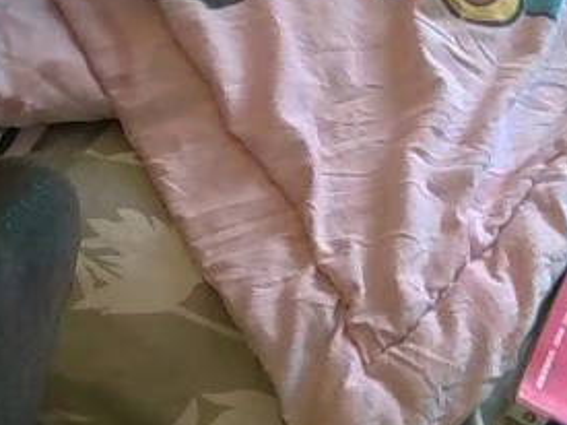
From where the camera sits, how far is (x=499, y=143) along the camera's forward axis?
470mm

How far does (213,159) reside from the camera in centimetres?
44.4

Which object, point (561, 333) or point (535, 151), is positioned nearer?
point (561, 333)

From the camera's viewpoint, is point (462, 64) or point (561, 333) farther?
point (462, 64)

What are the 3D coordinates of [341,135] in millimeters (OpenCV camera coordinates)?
(31, -43, 456)

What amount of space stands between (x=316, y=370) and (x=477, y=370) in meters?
0.073

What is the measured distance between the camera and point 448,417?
37.4cm

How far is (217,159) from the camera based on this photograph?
44.4cm

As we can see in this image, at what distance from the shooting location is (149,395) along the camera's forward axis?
41.8 cm

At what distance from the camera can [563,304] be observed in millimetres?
422

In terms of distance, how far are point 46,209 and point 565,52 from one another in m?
0.485

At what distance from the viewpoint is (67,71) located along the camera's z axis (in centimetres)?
44.7

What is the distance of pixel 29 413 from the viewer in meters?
0.086

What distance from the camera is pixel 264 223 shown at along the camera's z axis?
42.6 centimetres

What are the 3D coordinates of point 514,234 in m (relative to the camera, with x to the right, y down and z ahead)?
(0.120, 0.011, 0.434)

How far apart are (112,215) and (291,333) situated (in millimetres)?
117

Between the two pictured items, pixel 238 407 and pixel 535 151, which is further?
pixel 535 151

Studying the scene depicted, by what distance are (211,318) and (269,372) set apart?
0.043 meters

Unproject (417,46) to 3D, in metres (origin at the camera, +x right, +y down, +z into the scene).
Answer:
(0.080, -0.100, 0.495)

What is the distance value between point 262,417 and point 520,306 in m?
0.135

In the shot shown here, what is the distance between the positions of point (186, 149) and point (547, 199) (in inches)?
7.75
